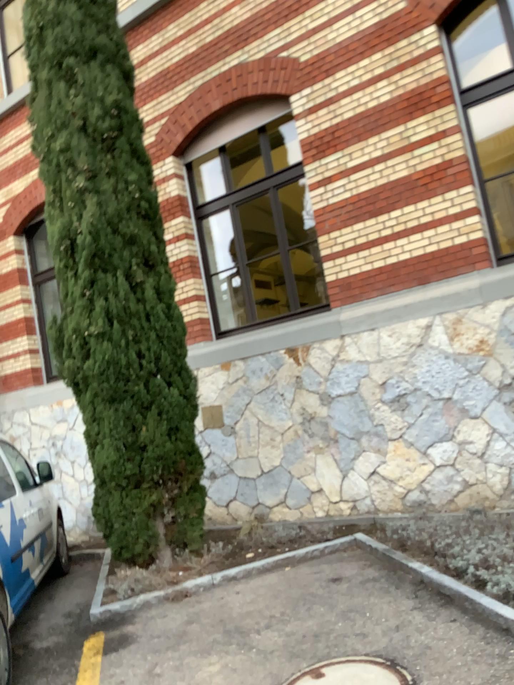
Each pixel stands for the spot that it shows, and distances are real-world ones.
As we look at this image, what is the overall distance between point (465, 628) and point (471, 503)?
1.54 metres

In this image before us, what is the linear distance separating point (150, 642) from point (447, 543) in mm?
2106

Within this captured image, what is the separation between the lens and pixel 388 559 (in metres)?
4.36

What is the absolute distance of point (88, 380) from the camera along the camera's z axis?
16.2 feet

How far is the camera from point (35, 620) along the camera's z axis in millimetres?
4438

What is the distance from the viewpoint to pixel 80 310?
4.98m

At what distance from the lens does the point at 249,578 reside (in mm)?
4652

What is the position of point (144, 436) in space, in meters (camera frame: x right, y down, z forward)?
(-0.97, 0.88, 4.91)

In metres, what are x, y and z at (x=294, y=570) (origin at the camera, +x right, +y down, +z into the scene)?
(0.32, 1.94, 4.64)

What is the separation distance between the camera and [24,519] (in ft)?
15.1

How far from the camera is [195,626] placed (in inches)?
153

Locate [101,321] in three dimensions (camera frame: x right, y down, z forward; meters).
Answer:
(-1.36, -0.12, 4.98)

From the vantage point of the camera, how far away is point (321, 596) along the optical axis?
396cm

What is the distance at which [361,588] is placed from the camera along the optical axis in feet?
12.9
